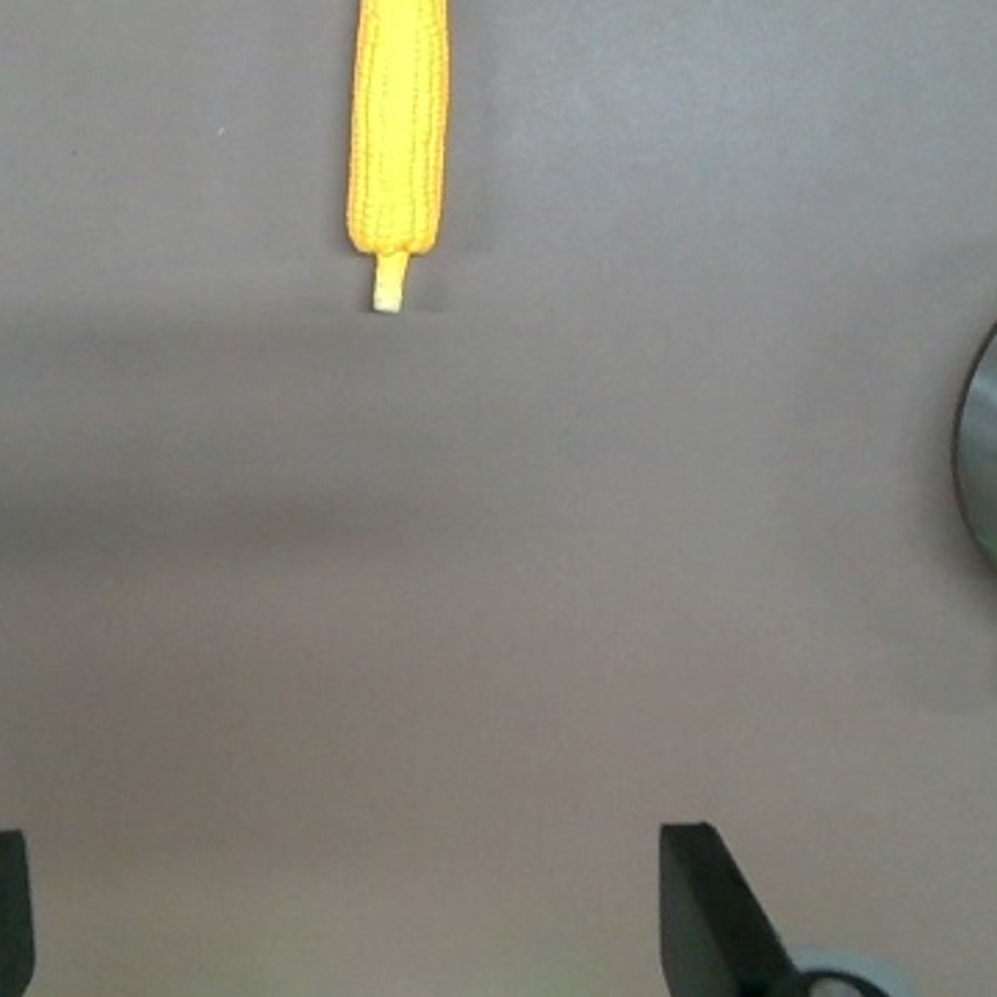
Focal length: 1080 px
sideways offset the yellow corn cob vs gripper 4 mm to the right
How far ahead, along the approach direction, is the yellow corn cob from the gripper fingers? 382 mm
